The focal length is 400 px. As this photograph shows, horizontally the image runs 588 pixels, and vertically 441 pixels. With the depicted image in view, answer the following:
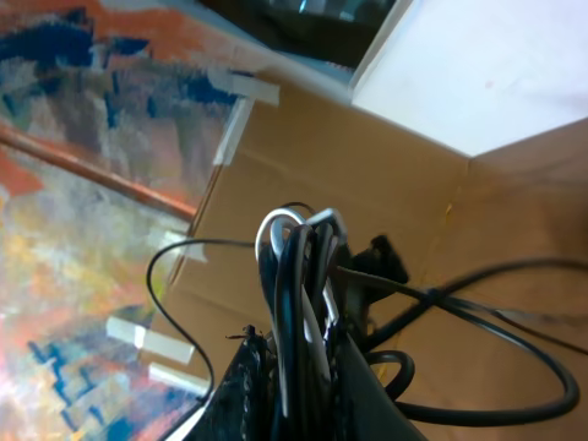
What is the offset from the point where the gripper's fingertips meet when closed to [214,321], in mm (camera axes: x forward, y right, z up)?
(914, -199, -223)

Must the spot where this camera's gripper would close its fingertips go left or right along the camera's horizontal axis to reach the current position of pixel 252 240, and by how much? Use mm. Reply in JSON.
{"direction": "left", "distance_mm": 103}

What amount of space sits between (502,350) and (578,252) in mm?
190

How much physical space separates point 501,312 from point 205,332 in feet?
2.22

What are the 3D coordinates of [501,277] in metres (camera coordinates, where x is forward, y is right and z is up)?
(0.723, 0.374, -0.103)

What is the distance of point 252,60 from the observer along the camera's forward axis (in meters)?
1.02

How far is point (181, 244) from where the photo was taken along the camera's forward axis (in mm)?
999

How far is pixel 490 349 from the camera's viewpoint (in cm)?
66.9

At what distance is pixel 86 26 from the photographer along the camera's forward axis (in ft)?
3.27

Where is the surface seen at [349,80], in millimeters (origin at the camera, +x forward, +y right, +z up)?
(1027, 143, 362)

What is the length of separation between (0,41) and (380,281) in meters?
1.12

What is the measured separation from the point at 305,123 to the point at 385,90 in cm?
22.8

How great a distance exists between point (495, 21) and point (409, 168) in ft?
1.69

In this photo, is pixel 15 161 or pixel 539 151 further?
pixel 15 161

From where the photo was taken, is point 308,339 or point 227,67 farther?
point 227,67

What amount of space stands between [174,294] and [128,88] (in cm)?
53.9

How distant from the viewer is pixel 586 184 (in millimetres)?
614

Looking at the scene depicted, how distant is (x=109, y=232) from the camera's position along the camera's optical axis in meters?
1.00

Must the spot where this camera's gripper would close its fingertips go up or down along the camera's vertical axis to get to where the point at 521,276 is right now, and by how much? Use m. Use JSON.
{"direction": "down", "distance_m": 0.059}

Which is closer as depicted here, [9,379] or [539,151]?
[539,151]

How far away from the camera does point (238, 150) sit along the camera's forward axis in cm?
101.5

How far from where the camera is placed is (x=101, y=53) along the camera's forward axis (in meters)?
1.00

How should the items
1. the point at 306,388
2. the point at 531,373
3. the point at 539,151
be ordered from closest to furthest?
the point at 306,388 < the point at 531,373 < the point at 539,151

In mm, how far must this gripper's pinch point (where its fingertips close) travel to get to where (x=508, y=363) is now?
647

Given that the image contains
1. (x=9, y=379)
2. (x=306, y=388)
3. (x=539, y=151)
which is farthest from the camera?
(x=9, y=379)

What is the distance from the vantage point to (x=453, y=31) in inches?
23.76

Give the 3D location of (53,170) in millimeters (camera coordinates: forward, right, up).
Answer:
(989, -612, 126)
